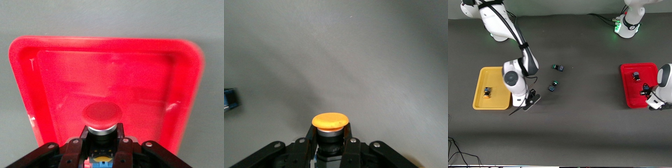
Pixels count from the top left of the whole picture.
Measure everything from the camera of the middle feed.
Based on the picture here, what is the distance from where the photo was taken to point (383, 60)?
8.91 inches

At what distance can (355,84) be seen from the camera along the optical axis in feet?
0.753

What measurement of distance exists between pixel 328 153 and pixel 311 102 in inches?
4.40

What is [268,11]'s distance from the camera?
213 millimetres

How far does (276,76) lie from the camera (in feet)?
0.739

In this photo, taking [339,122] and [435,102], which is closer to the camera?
[339,122]

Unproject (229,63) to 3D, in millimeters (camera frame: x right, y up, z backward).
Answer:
(-176, 35, -221)

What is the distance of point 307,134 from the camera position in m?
0.134

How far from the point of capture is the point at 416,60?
0.227 meters

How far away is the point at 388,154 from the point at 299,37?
0.659ft

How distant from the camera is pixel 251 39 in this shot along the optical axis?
218 mm

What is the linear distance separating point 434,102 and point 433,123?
4.1 centimetres

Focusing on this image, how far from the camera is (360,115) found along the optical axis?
0.775ft

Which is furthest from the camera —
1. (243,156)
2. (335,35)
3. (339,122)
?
(243,156)

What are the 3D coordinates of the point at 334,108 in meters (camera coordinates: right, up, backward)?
(-0.004, -0.041, -0.233)

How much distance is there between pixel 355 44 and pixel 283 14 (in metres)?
0.123

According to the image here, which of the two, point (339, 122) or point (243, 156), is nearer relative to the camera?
point (339, 122)
